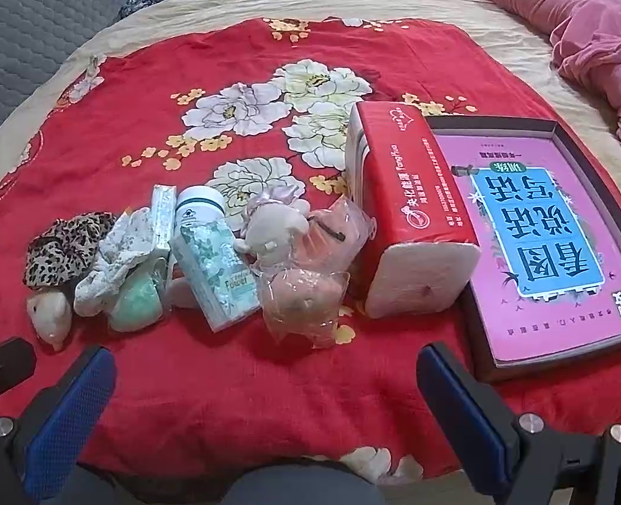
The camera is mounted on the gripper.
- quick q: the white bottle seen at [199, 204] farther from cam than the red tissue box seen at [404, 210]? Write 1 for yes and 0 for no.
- 1
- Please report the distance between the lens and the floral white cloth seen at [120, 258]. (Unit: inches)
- The depth is 9.7 inches.
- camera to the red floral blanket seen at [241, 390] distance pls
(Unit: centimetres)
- It's roughly 23.9 centimetres from the lens.
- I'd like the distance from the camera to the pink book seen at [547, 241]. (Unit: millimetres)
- Roughly 316 millimetres from the viewpoint.
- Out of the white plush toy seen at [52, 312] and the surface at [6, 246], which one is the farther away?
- Probably the surface at [6, 246].
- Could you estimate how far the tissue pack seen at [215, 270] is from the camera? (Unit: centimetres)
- Somewhere near 25.0 centimetres.
